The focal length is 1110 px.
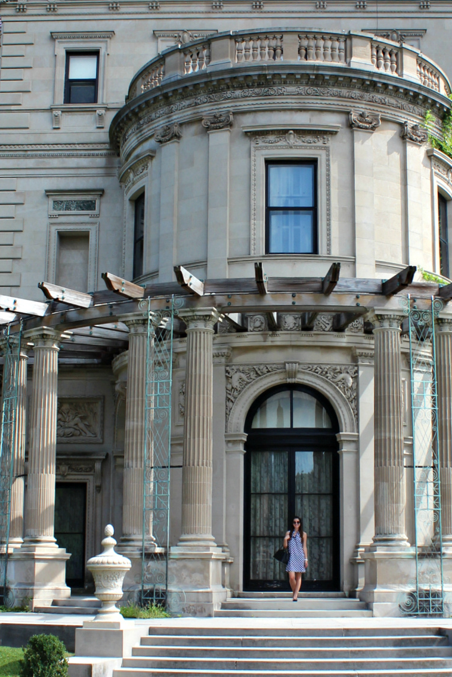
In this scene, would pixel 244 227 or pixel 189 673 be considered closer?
pixel 189 673

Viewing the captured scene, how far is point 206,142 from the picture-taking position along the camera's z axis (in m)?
24.9

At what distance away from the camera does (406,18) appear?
30.4m

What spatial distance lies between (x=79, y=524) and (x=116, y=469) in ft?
5.83

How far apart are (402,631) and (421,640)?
0.37m

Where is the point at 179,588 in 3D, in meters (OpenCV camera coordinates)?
(-0.84, 4.54, 20.49)

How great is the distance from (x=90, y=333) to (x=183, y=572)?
7405 mm

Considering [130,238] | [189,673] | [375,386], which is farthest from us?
[130,238]

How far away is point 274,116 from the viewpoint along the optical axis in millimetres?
24432

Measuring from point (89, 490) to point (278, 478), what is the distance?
643cm

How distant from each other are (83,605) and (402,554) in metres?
6.30

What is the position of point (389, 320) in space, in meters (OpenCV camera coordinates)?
(3.20, -0.35, 21.68)

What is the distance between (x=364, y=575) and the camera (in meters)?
22.1

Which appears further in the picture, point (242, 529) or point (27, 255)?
point (27, 255)

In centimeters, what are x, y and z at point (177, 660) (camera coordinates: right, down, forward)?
(-70, 473, 1665)

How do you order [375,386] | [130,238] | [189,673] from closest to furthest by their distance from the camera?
[189,673] < [375,386] < [130,238]

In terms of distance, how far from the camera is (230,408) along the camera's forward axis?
23523 mm

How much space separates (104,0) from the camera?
3122 cm

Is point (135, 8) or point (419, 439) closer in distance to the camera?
point (419, 439)

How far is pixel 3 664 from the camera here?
57.3ft

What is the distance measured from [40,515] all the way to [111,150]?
36.1ft

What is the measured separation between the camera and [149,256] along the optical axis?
2574 cm

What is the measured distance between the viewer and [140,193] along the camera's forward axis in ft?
89.2
